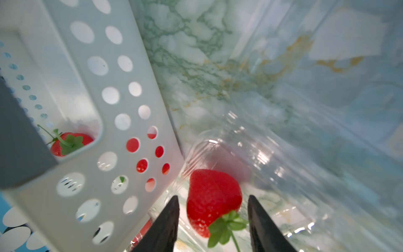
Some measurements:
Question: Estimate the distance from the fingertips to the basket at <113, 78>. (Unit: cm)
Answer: Something like 9.1 centimeters.

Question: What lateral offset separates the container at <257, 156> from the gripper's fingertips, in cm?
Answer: I'd say 3.2 centimeters right.

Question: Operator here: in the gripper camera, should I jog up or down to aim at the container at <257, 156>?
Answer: Head up to aim at the container at <257, 156>.

